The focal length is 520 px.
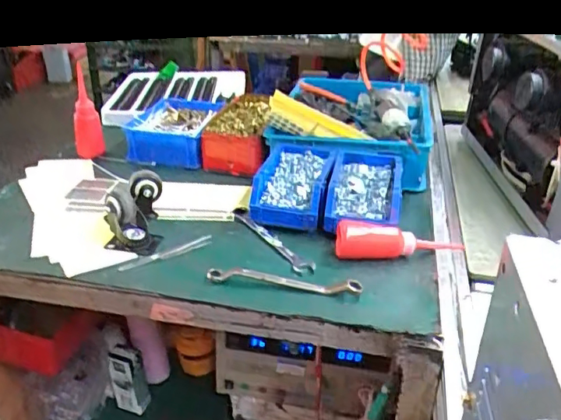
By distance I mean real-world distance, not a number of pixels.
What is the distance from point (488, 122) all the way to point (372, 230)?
14.92 inches

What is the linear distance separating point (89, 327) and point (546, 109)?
863mm

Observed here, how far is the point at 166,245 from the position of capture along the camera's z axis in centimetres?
69.9

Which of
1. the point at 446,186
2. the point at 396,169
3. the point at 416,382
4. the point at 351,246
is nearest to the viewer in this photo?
the point at 416,382

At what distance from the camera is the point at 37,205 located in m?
0.806

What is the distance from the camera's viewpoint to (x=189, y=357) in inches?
39.11

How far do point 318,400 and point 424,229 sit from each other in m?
0.344

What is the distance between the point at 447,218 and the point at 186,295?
44.6 cm

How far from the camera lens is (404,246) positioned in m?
0.677

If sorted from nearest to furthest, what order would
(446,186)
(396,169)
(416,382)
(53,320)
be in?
(416,382)
(396,169)
(446,186)
(53,320)

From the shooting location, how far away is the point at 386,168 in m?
0.780

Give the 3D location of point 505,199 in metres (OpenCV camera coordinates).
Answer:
(0.365, -0.017, 0.848)

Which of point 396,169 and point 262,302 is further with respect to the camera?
point 396,169

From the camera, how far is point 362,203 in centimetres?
73.0

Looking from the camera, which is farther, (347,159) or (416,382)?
(347,159)

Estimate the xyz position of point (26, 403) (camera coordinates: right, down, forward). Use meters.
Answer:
(-0.426, 0.326, 0.878)

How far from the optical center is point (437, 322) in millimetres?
576

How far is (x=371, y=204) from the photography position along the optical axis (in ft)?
2.397

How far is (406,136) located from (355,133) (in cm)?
7.9

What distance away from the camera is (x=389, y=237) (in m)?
0.668

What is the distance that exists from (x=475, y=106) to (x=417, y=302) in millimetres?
607

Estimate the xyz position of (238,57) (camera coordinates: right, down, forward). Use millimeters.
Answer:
(-155, -558, 1904)

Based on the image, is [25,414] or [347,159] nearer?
[347,159]
